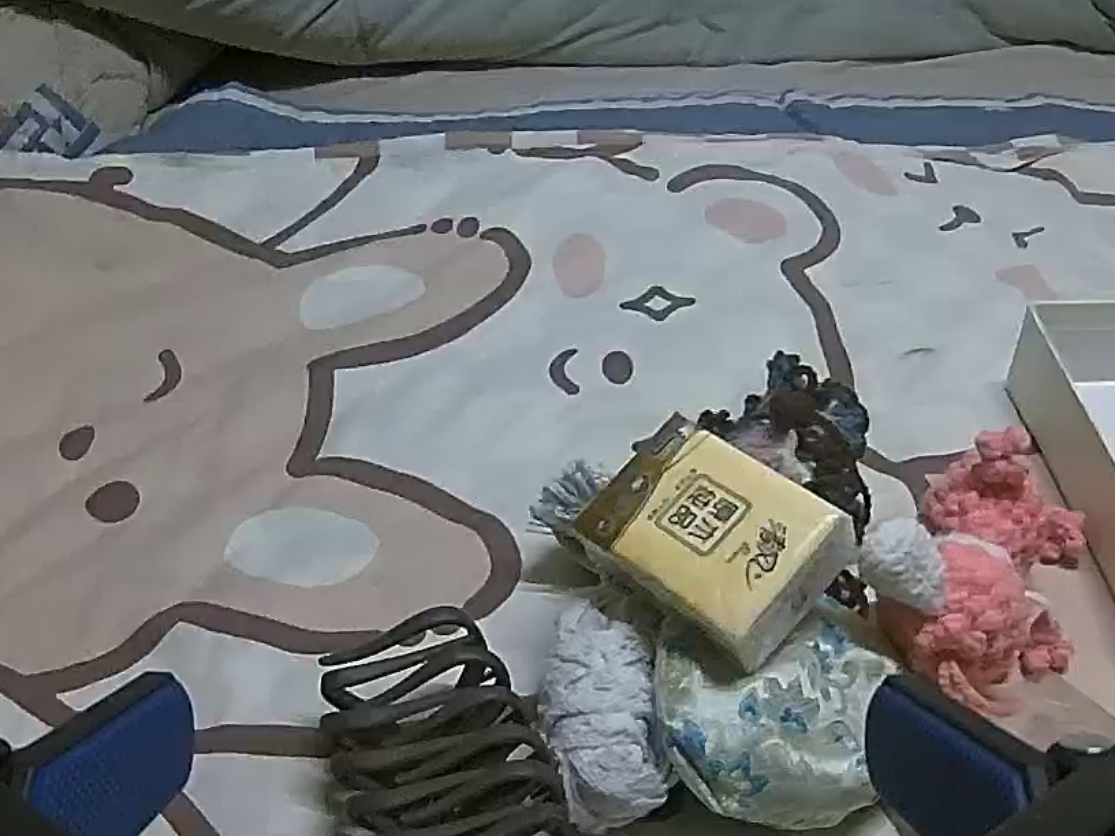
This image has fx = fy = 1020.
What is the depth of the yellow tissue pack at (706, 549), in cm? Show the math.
Physical span ≈ 5.4 cm
Edges: (662, 604), (771, 469)
Span in pixels = sqrt((771 - 662)^2 + (604 - 469)^2) = 174 px
Depth = focal length * physical span / span in pixels = 1020 * 5.4 / 174 = 31.7 cm
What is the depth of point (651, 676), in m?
0.314
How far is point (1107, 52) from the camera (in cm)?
81.2
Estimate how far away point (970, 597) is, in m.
0.310
